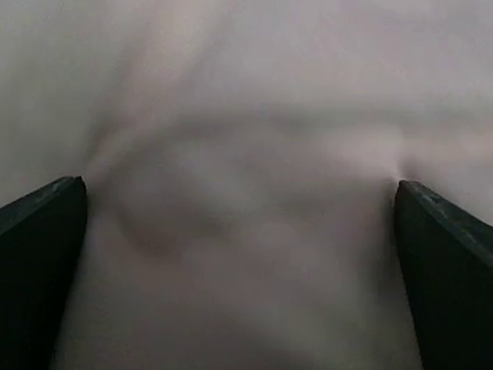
For alignment with the pink cloth at pixel [252, 55], what lateral step should the arm take in cm? Positive means left. Answer: -0.4
Forward gap along the gripper's axis between gripper tips and the pink cloth at pixel [252, 55] in cm? Answer: 1.6
